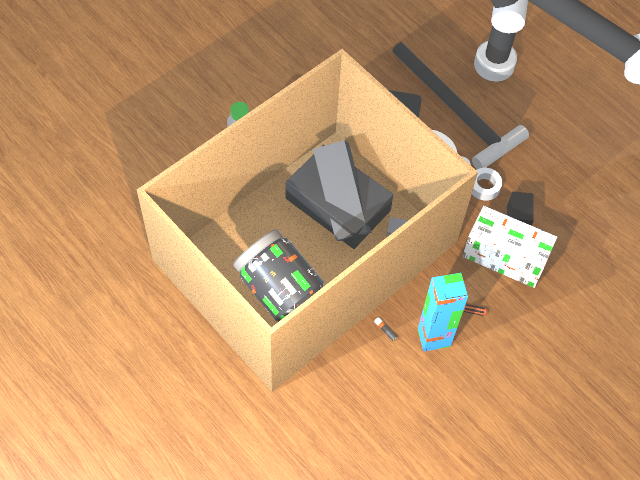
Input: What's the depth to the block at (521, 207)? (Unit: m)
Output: About 1.76 meters
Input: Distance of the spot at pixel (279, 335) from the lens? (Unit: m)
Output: About 1.48 meters
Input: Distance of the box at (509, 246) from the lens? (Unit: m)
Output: About 1.69 meters
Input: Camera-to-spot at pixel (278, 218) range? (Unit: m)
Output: About 1.79 meters
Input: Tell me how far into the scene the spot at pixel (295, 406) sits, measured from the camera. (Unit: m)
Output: About 1.64 meters
